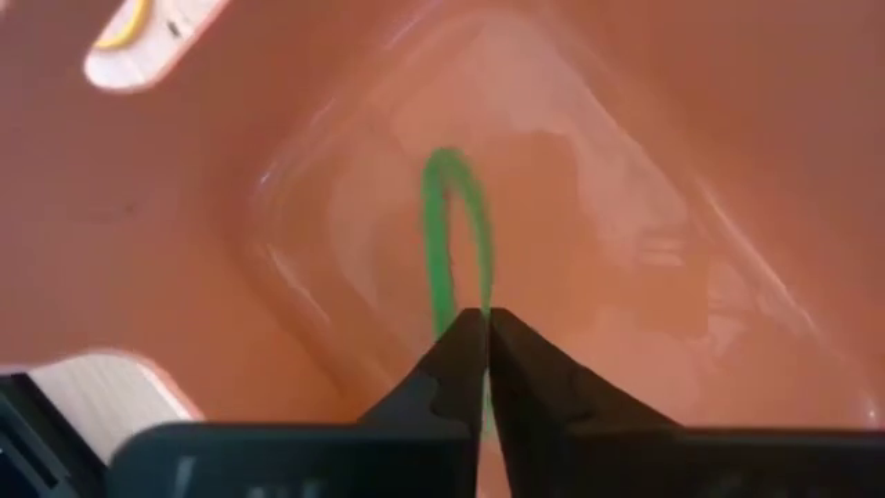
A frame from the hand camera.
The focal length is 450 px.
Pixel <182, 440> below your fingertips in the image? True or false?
True.
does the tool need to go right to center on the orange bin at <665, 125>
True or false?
True.
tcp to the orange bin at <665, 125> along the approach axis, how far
28 mm.
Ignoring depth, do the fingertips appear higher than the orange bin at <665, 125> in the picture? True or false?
False.
